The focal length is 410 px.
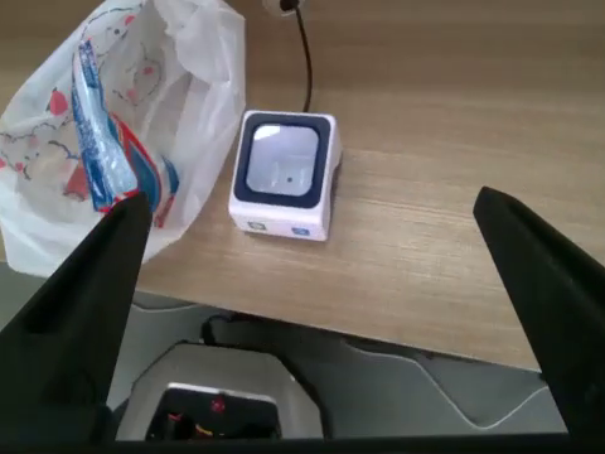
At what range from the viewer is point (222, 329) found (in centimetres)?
114.4

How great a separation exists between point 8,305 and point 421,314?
1.391 meters

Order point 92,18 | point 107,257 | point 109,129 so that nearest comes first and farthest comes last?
point 107,257 → point 109,129 → point 92,18

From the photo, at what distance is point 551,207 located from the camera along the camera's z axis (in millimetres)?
401

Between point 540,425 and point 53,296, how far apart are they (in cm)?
118.3

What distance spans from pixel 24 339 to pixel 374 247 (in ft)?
1.194

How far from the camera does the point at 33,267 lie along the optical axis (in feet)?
1.319

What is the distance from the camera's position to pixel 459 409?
3.353 feet

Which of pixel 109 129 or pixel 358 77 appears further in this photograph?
pixel 358 77

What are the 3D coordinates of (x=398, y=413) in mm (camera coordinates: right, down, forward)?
(236, 457, 1029)

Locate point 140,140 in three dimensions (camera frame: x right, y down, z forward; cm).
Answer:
(-19.6, -10.5, 49.0)

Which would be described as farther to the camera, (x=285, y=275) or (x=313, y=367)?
(x=313, y=367)

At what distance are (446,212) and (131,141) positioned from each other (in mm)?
322

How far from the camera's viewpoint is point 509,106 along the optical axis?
439 mm

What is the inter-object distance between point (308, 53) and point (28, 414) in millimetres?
470

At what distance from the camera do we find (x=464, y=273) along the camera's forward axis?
15.56 inches

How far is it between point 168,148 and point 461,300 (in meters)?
0.356

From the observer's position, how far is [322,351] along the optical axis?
42.94 inches

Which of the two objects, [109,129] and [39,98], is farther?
[39,98]

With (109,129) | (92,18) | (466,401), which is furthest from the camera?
(466,401)

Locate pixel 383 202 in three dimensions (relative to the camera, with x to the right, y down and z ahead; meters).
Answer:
(0.082, -0.025, 0.427)

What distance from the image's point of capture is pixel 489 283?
389 millimetres

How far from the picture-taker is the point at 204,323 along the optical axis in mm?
1143
